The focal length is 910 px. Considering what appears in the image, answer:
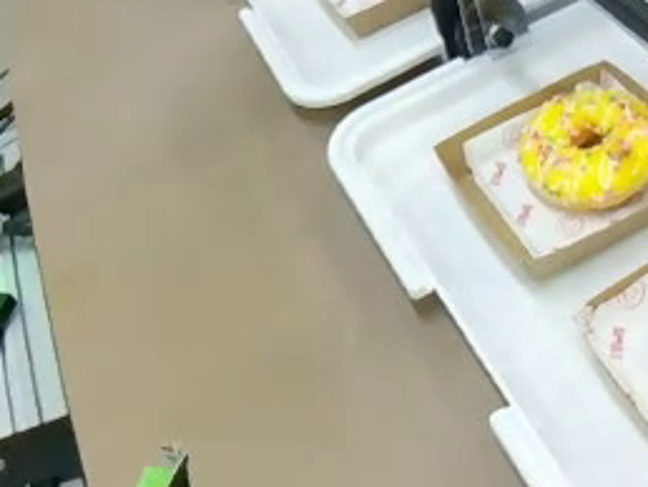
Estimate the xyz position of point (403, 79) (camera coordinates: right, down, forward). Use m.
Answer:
(0.061, -0.129, 0.707)

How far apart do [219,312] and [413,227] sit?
5.66 inches

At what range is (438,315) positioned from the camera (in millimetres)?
559

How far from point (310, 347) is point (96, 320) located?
0.177 m

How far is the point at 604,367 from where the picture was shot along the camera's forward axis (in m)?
0.493

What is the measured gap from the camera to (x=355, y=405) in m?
0.538

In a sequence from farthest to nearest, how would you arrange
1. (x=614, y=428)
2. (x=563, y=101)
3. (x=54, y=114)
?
(x=54, y=114) > (x=563, y=101) > (x=614, y=428)

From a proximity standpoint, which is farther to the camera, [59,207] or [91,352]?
[59,207]

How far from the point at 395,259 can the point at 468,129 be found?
11.3 centimetres

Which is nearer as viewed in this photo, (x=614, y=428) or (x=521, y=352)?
(x=614, y=428)

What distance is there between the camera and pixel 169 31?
2.861 feet

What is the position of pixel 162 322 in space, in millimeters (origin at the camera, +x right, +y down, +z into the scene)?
(-114, 56, 634)

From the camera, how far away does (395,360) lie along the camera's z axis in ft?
1.800

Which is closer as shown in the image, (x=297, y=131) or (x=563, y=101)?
(x=563, y=101)

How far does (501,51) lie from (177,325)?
306 millimetres

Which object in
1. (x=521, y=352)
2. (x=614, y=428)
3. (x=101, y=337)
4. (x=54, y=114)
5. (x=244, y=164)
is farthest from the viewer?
(x=54, y=114)

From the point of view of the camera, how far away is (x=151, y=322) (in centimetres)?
63.7

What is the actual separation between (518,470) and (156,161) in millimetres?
423

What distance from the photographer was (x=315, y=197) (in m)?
0.661

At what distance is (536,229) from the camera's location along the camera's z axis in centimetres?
56.6

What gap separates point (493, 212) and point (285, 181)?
176mm

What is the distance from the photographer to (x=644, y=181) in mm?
538

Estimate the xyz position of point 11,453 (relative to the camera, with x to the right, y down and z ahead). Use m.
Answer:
(-0.282, 0.187, 0.774)
